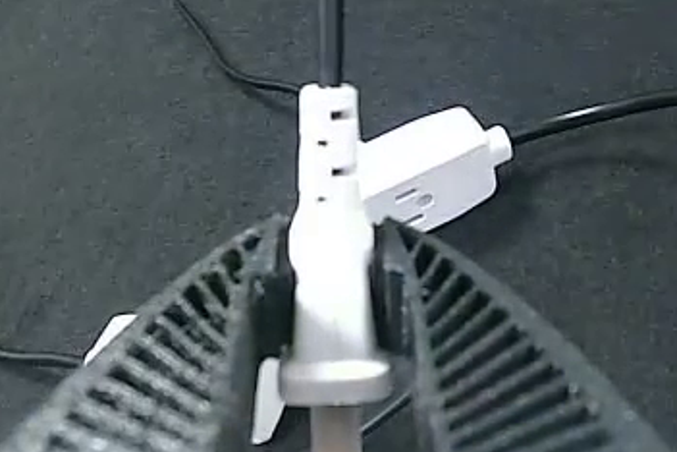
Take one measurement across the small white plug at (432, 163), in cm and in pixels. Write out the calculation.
True size ≈ 3.2 cm
Edges: (413, 120), (456, 217)
Size in the image = sqrt((456 - 413)^2 + (217 - 120)^2) = 106 px
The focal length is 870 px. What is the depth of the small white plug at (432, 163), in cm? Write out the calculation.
Distance from the camera = focal length * true size / size in the image = 870 * 3.2 / 106 = 26.3 cm
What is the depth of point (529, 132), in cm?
27.3
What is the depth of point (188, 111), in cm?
33.4
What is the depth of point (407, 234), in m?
0.125
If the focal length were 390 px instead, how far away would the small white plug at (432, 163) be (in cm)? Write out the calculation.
Distance from the camera = focal length * true size / size in the image = 390 * 3.2 / 106 = 11.8 cm
